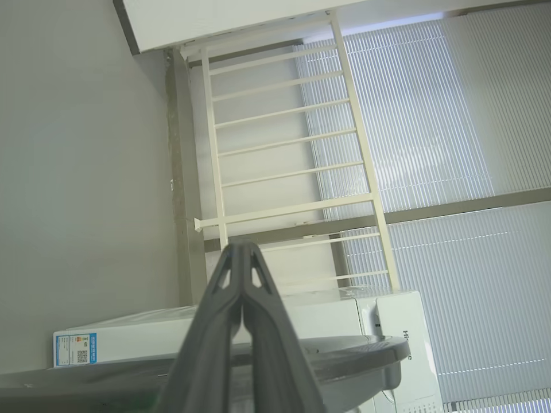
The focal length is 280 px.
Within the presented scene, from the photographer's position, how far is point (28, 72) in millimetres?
598

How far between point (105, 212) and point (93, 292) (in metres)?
0.24

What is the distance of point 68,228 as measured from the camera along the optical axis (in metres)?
0.67

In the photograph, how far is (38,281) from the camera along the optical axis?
55.9 cm

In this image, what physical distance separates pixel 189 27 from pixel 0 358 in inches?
49.10

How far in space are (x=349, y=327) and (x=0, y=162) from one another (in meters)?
0.76

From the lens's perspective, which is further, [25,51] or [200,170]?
[200,170]

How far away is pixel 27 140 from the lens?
0.58m

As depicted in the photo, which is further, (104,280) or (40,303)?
(104,280)

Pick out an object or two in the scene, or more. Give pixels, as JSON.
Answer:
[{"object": "white railing", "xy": [284, 155]}]

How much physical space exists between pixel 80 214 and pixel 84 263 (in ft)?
0.44

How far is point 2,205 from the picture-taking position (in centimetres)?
49.7

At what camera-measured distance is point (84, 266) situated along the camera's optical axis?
70.4 centimetres

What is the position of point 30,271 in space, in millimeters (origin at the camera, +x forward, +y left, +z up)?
(543, 524, -141)

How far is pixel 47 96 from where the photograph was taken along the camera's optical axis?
648 millimetres

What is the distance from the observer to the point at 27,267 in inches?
21.21

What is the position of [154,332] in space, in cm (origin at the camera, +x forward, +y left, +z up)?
(54.8, 24.5, -25.8)

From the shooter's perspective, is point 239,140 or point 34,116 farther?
point 239,140
